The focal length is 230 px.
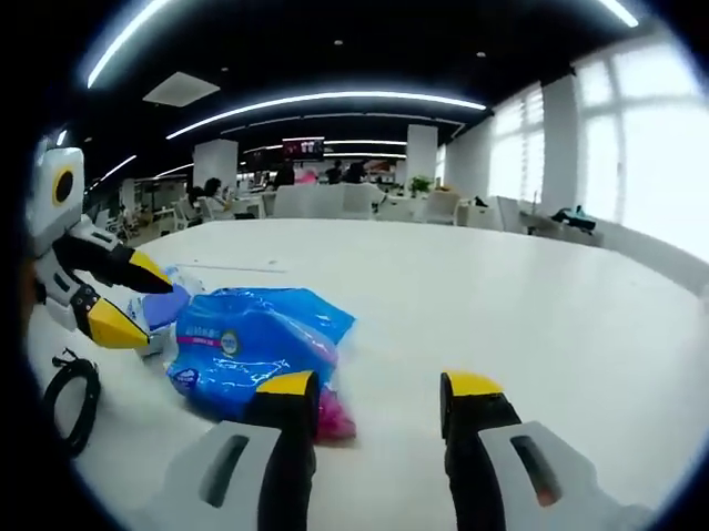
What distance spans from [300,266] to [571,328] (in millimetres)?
429

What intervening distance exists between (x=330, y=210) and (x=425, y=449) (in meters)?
1.408

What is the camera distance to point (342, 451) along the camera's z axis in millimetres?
105

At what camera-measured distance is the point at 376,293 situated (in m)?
0.307

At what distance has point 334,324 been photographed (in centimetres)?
14.1

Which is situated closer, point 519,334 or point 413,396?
point 413,396

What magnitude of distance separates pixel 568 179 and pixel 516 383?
2639mm

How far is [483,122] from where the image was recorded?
3777 mm

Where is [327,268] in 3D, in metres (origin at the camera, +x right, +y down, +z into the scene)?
(-0.045, 0.006, 0.395)

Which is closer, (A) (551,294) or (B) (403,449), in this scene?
(B) (403,449)

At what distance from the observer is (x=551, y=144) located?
5.630ft

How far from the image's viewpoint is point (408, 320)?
0.244 metres

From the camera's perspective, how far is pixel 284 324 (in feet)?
0.437

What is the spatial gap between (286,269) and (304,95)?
4.352m

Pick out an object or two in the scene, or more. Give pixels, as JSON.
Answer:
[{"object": "black cable coil", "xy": [71, 405]}, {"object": "white pack", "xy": [166, 304]}]

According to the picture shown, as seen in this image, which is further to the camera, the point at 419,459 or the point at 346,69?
the point at 346,69

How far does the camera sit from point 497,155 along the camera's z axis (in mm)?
3310

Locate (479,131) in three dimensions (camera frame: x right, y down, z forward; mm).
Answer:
(2638, -2957, 3970)
